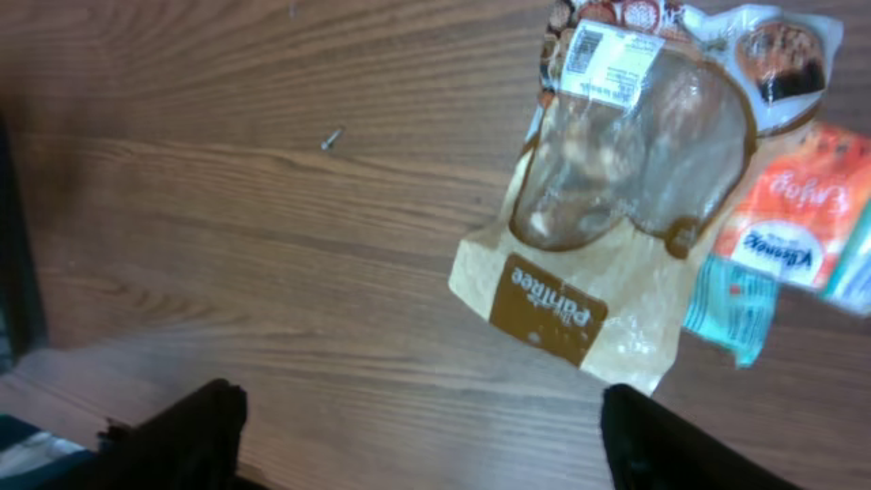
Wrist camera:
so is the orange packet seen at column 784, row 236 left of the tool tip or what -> no
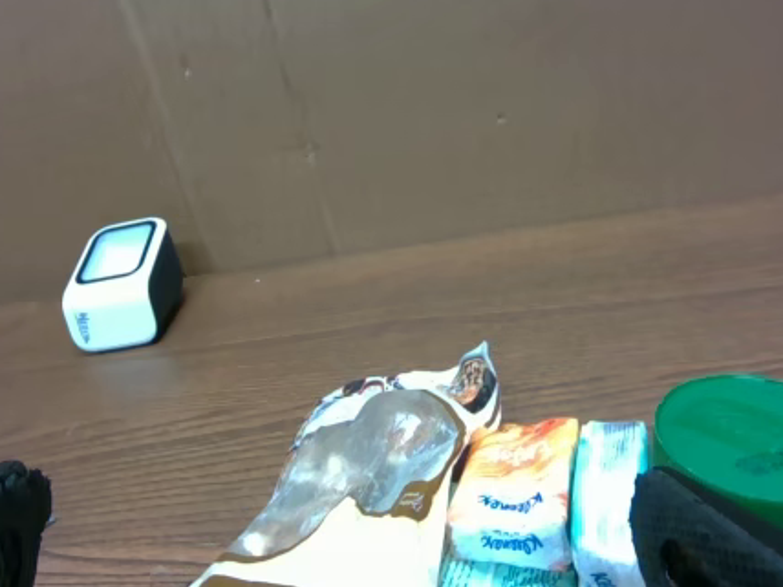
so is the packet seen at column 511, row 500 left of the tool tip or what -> no
